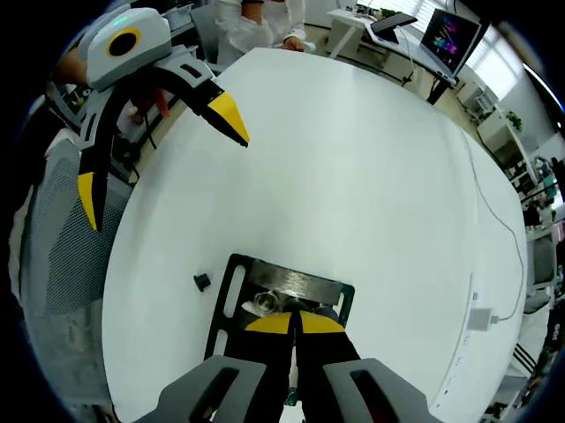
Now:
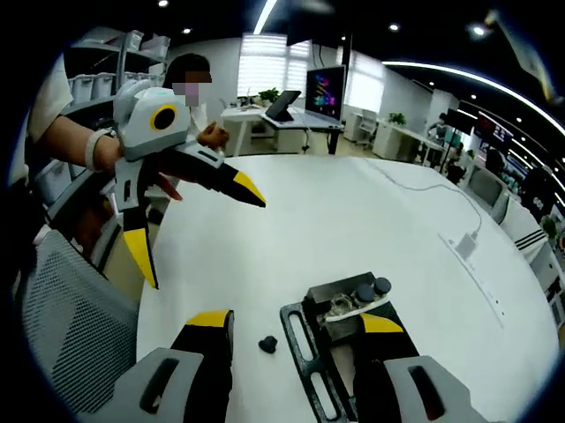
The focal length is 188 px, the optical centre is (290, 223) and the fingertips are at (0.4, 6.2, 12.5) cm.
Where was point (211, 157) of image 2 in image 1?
[195, 72]
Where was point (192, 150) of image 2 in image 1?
[174, 64]
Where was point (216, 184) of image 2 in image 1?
[194, 106]
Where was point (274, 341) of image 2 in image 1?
[207, 283]
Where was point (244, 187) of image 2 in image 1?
[222, 117]
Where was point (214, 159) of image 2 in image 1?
[198, 74]
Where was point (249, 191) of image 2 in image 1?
[227, 124]
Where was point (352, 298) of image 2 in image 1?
[277, 299]
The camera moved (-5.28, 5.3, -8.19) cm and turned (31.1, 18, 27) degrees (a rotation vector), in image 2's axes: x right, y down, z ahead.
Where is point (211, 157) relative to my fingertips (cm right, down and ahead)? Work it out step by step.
Same point in image 1: (195, 72)
Lens distortion: too large to triangulate
Estimated depth ~ 19.5 cm
Right of the camera ~ -9.2 cm
Down from the camera ~ -7.7 cm
From the fingertips = (right, down, depth) - fingertips = (-9.2, -7.7, 19.5) - (0.4, 6.2, 12.5) = (-9.6, -13.9, 7.0) cm
Between the fingers? no
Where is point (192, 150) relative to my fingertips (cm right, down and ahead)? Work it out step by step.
Same point in image 1: (174, 64)
Lens distortion: too large to triangulate
Estimated depth ~ 18.2 cm
Right of the camera ~ -11.3 cm
Down from the camera ~ -8.4 cm
From the fingertips = (right, down, depth) - fingertips = (-11.3, -8.4, 18.2) - (0.4, 6.2, 12.5) = (-11.7, -14.6, 5.7) cm
Between the fingers? no
